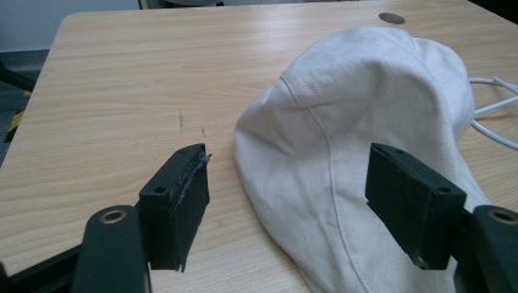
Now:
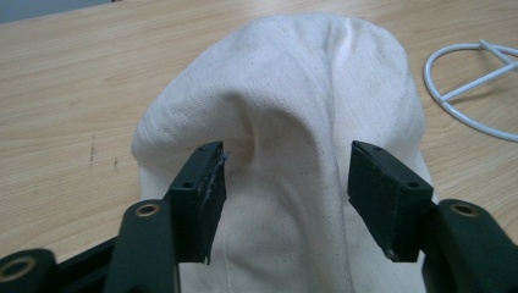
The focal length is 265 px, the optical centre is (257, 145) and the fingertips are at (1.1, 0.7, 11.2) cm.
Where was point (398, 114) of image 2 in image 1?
[463, 102]
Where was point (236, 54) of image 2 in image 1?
[359, 43]
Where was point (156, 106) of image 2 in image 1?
[299, 70]
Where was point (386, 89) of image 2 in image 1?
[452, 86]
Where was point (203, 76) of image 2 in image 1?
[339, 53]
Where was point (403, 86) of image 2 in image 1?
[465, 84]
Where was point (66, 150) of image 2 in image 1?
[158, 116]
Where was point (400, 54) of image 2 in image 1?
[460, 63]
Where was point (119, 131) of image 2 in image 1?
[202, 107]
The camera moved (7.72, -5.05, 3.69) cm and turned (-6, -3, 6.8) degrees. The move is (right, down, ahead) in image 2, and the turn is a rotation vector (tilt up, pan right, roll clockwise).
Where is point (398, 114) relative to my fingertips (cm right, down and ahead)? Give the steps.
Match in image 1: (463, 102)
Lens distortion: small
Corrected for the turn = (463, 102) rotated by (6, 3, -6.8) degrees = (484, 43)
Disparity in x = 484 - 398 = 86 px
Pixels from centre = 484 - 257 = 227 px
Depth = (focal length * move right - pixels from centre * move ahead) / disparity = (265 * 7.72 - 227 * 3.69) / 86 = (2045.8 - 837.63) / 86 = 1208.17 / 86 = 14.0 cm
Right of the camera = (x - centre x) * depth / focal length = (398 - 257) * 14.0 / 265 = 7.4 cm
Down from the camera = (y - centre y) * depth / focal length = (114 - 145) * 14.0 / 265 = -1.6 cm
From the fingertips = (right, down, depth) - fingertips = (7.4, -1.6, 14.0) - (1.1, 0.7, 11.2) = (6.3, -2.3, 2.8) cm
Between the fingers? no
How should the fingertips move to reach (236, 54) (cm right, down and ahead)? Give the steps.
Match in image 1: (359, 43)
Lens distortion: small
Corrected for the turn = (359, 43) rotated by (6, 3, -6.8) degrees = (365, -6)
Disparity in x = 365 - 236 = 129 px
Pixels from centre = 365 - 257 = 108 px
Depth = (focal length * move right - pixels from centre * move ahead) / disparity = (265 * 7.72 - 108 * 3.69) / 129 = (2045.8 - 398.52) / 129 = 1647.28 / 129 = 12.8 cm
Right of the camera = (x - centre x) * depth / focal length = (236 - 257) * 12.8 / 265 = -1.0 cm
Down from the camera = (y - centre y) * depth / focal length = (54 - 145) * 12.8 / 265 = -4.4 cm
From the fingertips = (right, down, depth) - fingertips = (-1.0, -4.4, 12.8) - (1.1, 0.7, 11.2) = (-2.1, -5.1, 1.6) cm
Between the fingers? no
